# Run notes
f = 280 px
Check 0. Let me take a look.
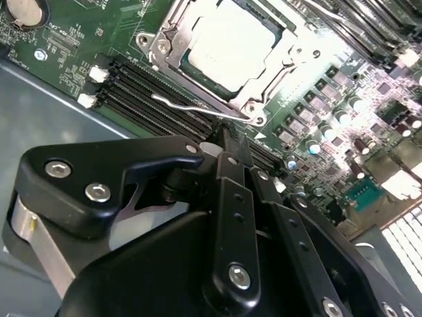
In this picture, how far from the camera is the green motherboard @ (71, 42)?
Its depth is about 0.177 m.

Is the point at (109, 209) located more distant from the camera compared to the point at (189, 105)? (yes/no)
no

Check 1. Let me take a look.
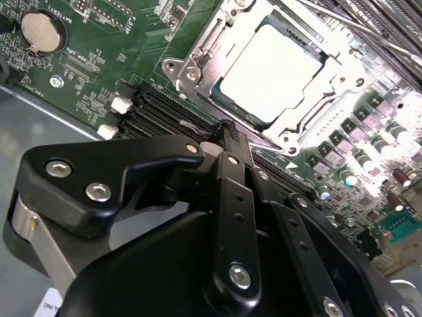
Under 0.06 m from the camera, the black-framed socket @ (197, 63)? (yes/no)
no

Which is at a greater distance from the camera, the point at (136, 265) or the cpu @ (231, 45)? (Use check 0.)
The cpu @ (231, 45) is further.

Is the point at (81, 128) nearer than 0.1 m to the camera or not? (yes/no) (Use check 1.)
no

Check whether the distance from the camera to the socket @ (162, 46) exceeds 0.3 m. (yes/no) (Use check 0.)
no

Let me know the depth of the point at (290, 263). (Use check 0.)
I'd say 0.077 m.

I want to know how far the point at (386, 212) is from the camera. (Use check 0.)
Looks like 0.208 m.

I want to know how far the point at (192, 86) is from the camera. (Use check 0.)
0.188 m.

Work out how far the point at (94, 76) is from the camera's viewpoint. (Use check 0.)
Roughly 0.169 m.

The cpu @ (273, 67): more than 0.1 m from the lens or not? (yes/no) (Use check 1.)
yes

